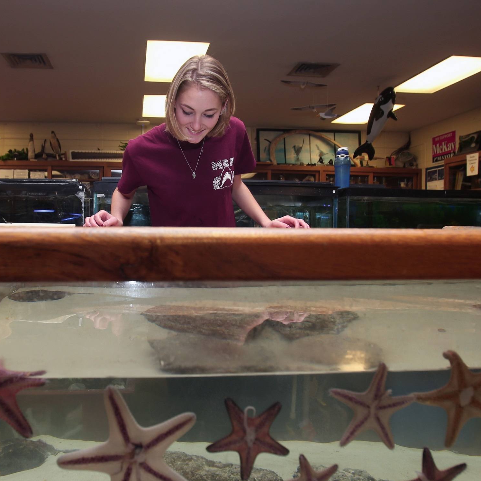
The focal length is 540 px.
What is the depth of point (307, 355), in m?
1.113
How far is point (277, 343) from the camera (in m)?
1.117
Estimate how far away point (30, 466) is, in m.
1.089
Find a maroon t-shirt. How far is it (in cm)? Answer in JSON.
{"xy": [178, 180], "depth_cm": 190.2}
